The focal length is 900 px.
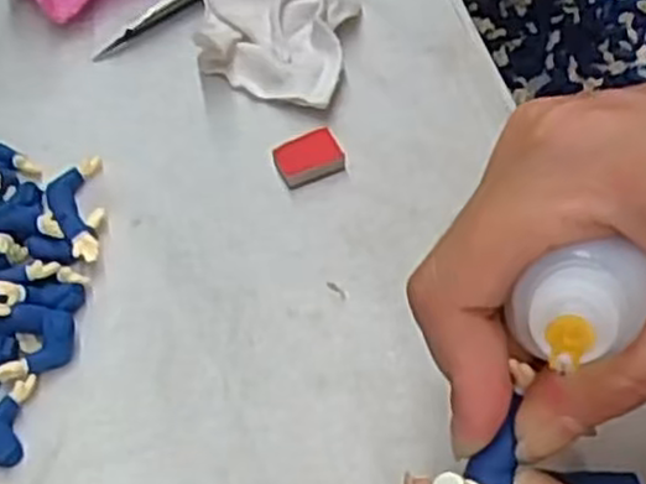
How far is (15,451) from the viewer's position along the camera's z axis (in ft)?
0.845

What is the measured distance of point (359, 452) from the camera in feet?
0.816

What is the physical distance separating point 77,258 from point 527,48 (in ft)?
1.609

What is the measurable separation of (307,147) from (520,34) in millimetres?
433

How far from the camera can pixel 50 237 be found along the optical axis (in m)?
0.298

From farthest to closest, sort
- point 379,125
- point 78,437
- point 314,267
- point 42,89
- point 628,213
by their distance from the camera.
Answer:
point 42,89 > point 379,125 > point 314,267 > point 78,437 > point 628,213

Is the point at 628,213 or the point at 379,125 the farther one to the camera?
the point at 379,125

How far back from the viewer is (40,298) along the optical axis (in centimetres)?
28.5

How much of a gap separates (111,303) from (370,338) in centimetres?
8.7

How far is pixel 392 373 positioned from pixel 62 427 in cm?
10.0

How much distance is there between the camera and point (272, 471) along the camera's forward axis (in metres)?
0.248

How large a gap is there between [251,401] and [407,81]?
145 millimetres

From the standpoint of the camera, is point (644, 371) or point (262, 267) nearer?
point (644, 371)

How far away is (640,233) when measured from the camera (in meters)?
0.164

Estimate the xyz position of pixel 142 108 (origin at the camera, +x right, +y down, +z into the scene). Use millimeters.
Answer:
(-70, -51, 352)

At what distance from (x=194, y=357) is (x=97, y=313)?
3.9 cm

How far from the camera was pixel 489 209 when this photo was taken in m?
0.167

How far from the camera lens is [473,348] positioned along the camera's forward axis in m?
0.175

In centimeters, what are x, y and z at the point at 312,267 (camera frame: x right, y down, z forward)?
(-0.3, 0.9, 29.1)

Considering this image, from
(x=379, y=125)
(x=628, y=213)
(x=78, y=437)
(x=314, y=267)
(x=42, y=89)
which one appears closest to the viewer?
(x=628, y=213)

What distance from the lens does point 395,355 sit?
0.266 meters

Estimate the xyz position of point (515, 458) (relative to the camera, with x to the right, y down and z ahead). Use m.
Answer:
(0.040, 0.045, 0.184)

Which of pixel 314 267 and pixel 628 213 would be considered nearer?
pixel 628 213
